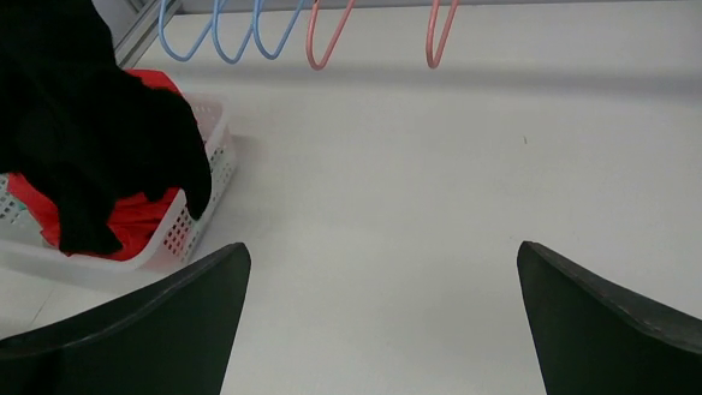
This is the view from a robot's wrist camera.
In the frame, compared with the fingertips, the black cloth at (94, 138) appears higher.
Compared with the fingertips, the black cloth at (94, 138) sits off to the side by 9 inches to the left.
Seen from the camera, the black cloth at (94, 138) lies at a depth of 14 inches.
